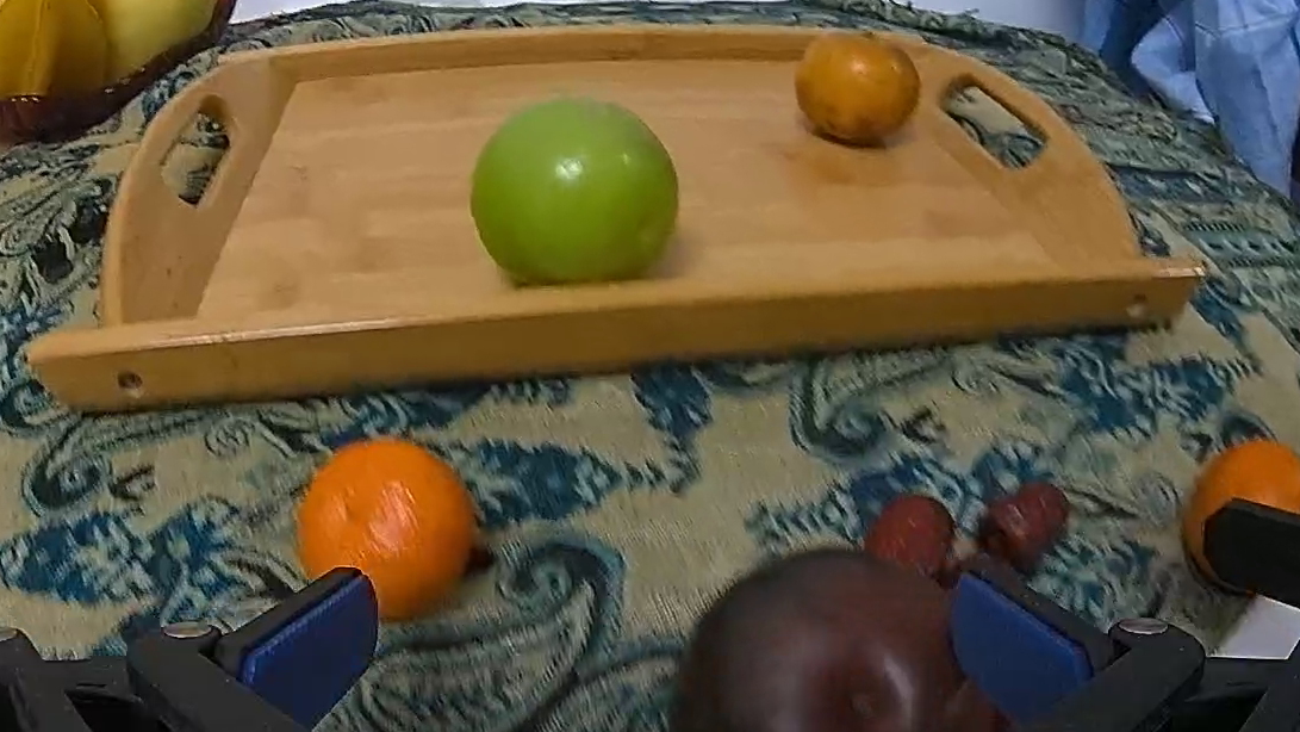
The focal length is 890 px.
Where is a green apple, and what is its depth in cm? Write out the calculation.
Position in the image: (574, 192)
Edge pixels: (471, 192), (678, 192)
Apparent size = 678 - 471 = 207 px
Actual size: about 5.8 cm
Distance = focal length * actual size / apparent size = 890 * 5.8 / 207 = 24.9 cm
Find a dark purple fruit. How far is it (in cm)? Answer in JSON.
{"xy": [837, 699], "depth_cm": 14.5}
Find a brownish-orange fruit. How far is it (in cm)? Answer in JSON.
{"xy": [857, 87], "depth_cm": 35.4}
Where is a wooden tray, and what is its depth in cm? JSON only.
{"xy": [914, 275], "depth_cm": 25.6}
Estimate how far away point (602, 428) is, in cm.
24.1
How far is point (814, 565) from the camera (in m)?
0.167
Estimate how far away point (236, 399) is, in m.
0.234
